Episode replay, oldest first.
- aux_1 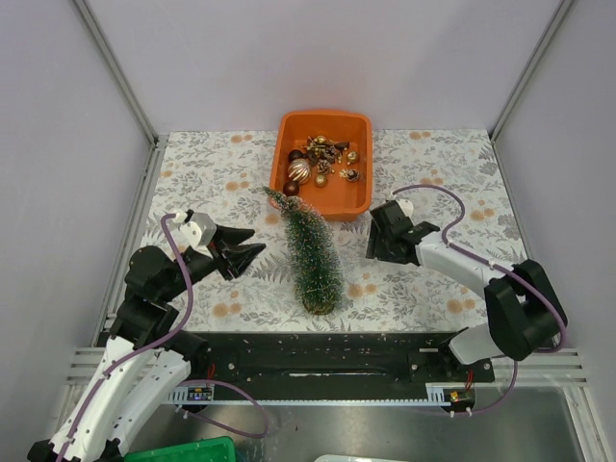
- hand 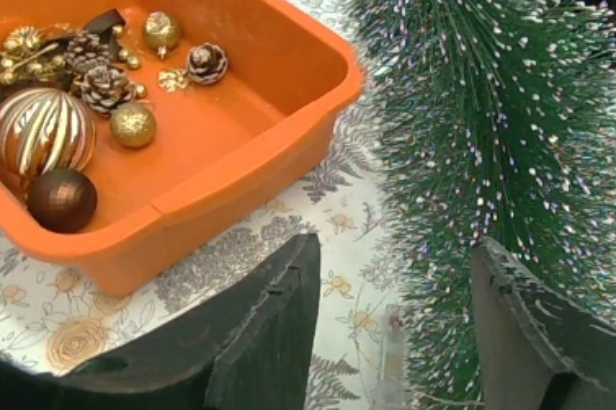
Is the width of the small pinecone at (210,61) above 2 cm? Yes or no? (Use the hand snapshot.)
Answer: Yes.
